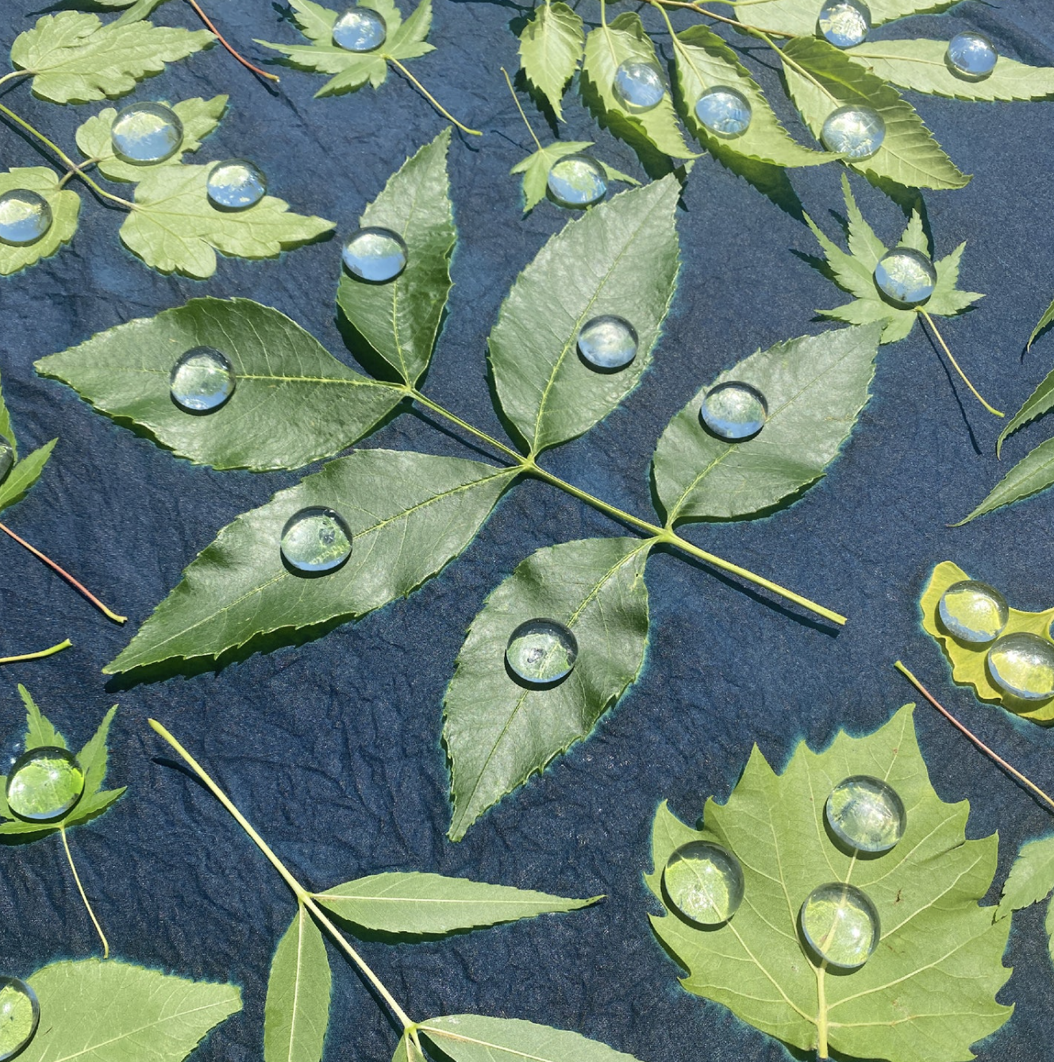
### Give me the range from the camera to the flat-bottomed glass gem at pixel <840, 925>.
35.5 cm

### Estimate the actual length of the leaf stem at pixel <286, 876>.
9.3 cm

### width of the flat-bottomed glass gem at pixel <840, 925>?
1.8 cm

